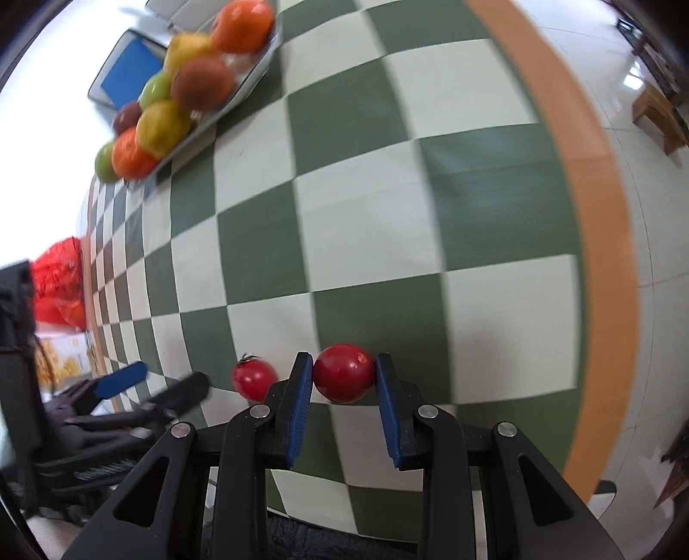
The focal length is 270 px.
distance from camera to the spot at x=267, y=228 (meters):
0.184
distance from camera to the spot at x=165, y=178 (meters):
0.243
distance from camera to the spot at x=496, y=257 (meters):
0.126
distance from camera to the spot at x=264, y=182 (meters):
0.182
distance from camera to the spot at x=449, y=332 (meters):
0.141
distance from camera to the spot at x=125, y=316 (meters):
0.326
